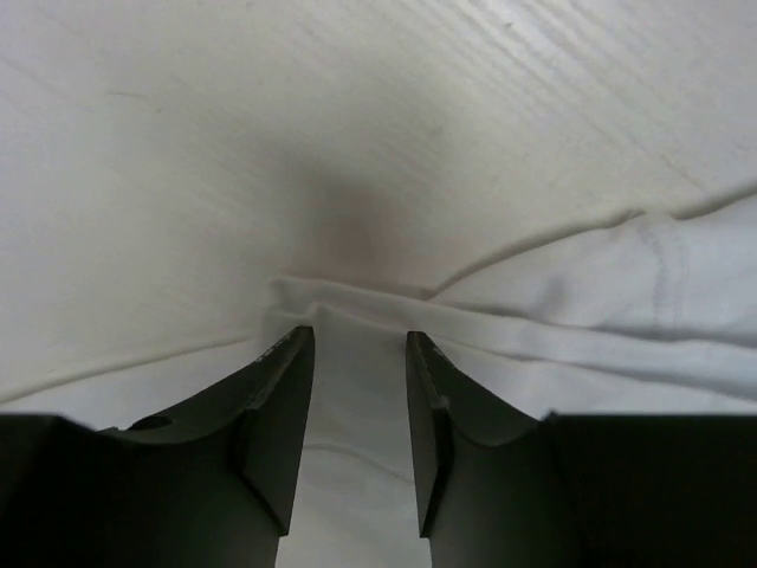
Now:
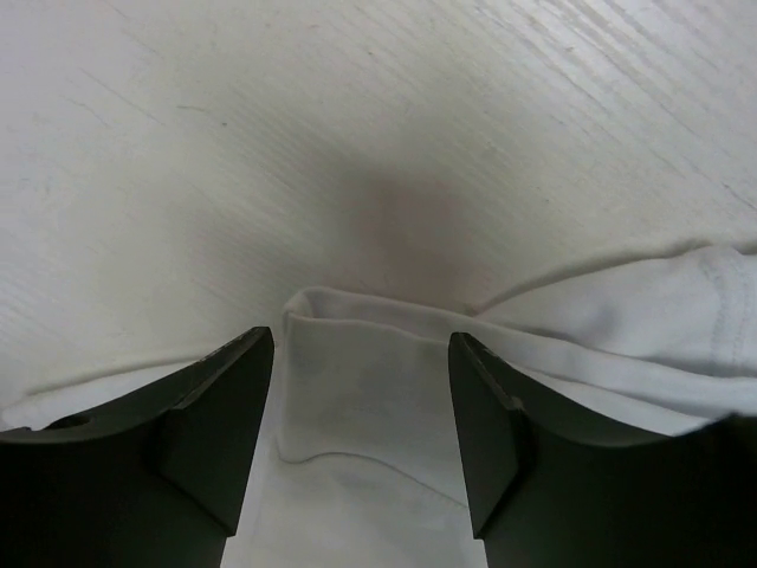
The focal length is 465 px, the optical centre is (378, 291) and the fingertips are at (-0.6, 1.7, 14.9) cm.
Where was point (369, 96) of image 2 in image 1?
[312, 77]
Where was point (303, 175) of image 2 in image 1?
[253, 166]
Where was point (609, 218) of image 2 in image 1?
[556, 192]
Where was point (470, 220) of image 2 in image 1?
[422, 201]
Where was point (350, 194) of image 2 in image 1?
[302, 183]
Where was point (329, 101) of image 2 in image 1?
[270, 85]
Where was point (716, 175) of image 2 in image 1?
[652, 146]
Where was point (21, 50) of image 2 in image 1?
out of view
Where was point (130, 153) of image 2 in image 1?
[64, 146]
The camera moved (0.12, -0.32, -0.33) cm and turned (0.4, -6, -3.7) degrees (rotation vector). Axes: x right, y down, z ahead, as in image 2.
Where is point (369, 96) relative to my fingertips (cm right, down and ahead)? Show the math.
Same point in image 1: (312, 77)
Lens distortion: small
Without the rotation = (312, 77) rotated by (-0.4, 6, 3.7) degrees = (375, 80)
Parallax in y = 80 - 96 = -16 px
Pixels from centre = 80 - 291 = -211 px
Depth = (focal length * move down - pixels from centre * move ahead) / parallax = (465 * (-0.32) - (-211) * (-0.33)) / (-16) = (-148.8 - 69.63) / (-16) = -218.43 / (-16) = 13.7 cm
Right of the camera = (x - centre x) * depth / focal length = (369 - 378) * 13.7 / 465 = -0.3 cm
Down from the camera = (y - centre y) * depth / focal length = (96 - 291) * 13.7 / 465 = -5.7 cm
Offset = (right, down, depth) - fingertips = (-0.3, -5.7, 13.7) - (-0.6, 1.7, 14.9) = (0.3, -7.4, -1.2) cm
Would closing now pinch that exact spot? no
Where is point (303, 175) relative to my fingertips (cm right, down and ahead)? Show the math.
Same point in image 1: (253, 166)
Lens distortion: small
Without the rotation = (253, 166) rotated by (-0.4, 6, 3.7) degrees = (312, 166)
Parallax in x = 312 - 303 = 9 px, too small to triangulate
Estimated depth: about 14.9 cm
Right of the camera = (x - centre x) * depth / focal length = (303 - 378) * 14.9 / 465 = -2.4 cm
Down from the camera = (y - centre y) * depth / focal length = (175 - 291) * 14.9 / 465 = -3.7 cm
Offset = (right, down, depth) - fingertips = (-2.4, -3.7, 14.9) - (-0.6, 1.7, 14.9) = (-1.8, -5.4, 0.0) cm
Would closing now pinch that exact spot? no
